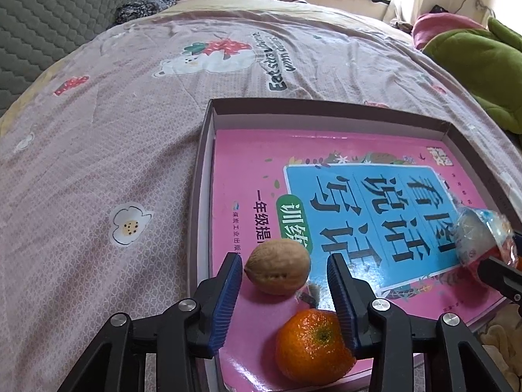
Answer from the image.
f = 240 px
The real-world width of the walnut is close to 3.2 cm.
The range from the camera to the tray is 22.8 cm.
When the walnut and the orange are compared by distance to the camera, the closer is the orange.
